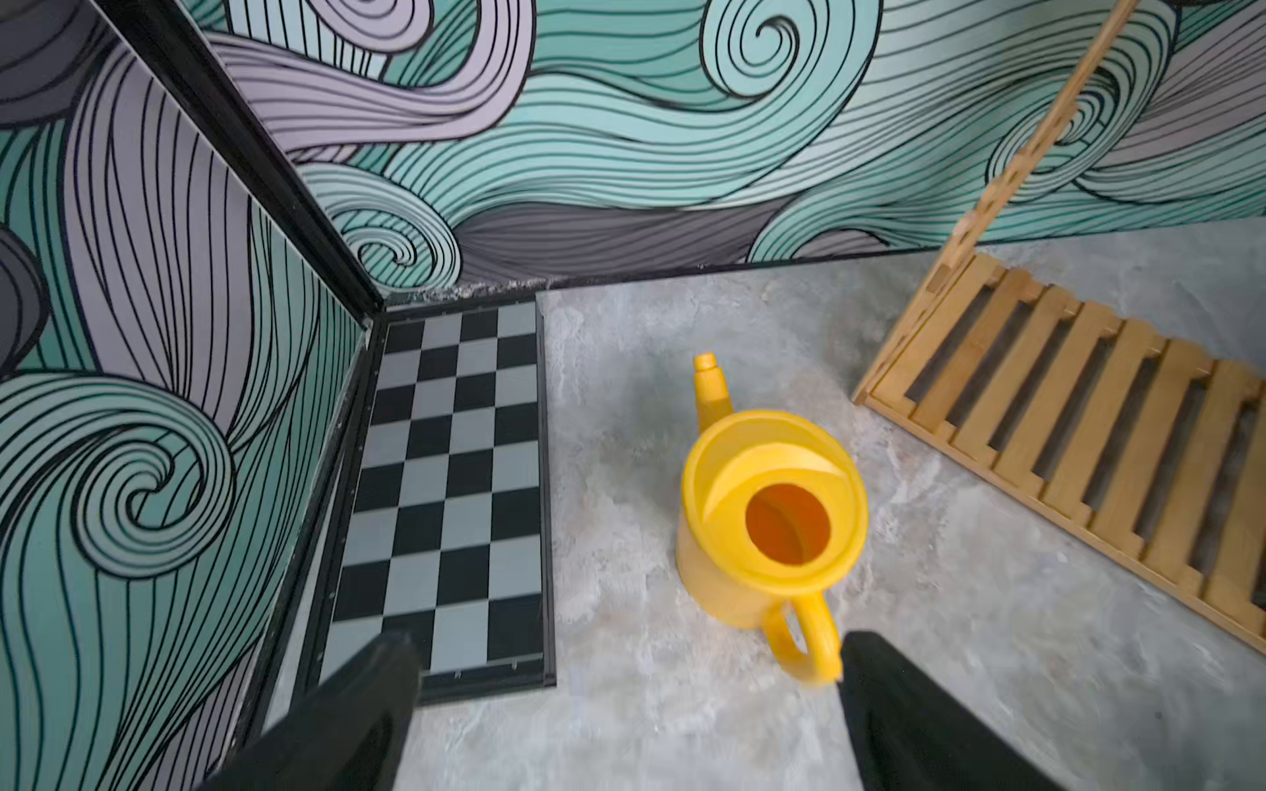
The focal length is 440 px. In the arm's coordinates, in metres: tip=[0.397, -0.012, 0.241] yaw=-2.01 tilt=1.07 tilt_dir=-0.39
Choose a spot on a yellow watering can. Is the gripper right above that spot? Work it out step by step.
Yellow watering can: pixel (762, 487)
Spot straight below the gripper: (658, 700)
Offset right in the picture ≈ 0.062 m
Offset up in the picture ≈ 0.085 m
Picture right, in the arm's axes = (cos(yaw), sin(yaw)) = (cos(-2.01), sin(-2.01)) = (-0.425, -0.905)
Picture up, in the arm's axes = (-sin(yaw), cos(yaw)) = (0.905, -0.425)
Move = offset right · picture right + offset up · picture up = 0.062 · (-0.425, -0.905) + 0.085 · (0.905, -0.425) = (0.051, -0.092) m
New position = tip + move = (0.397, -0.012) + (0.051, -0.092) = (0.448, -0.104) m
Length of the move = √(0.051² + (-0.092)²) = 0.105 m
Lined up (within 0.02 m)? 0.105 ≥ 0.02, so no
